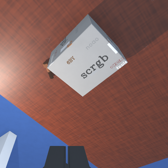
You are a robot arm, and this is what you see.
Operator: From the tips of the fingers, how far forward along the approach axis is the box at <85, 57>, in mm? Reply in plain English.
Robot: Depth-wise, along the approach, the box at <85, 57> lies in front of the fingers by 211 mm.
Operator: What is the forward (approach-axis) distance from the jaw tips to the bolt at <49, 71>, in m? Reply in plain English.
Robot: Depth-wise, along the approach, the bolt at <49, 71> lies in front of the fingers by 0.280 m.
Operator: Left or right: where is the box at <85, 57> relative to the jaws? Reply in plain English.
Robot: To center on the box at <85, 57>, the arm must translate right.
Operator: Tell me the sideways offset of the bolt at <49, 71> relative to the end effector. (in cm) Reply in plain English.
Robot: The TCP must translate sideways to align with the bolt at <49, 71>, by 4.1 cm left.
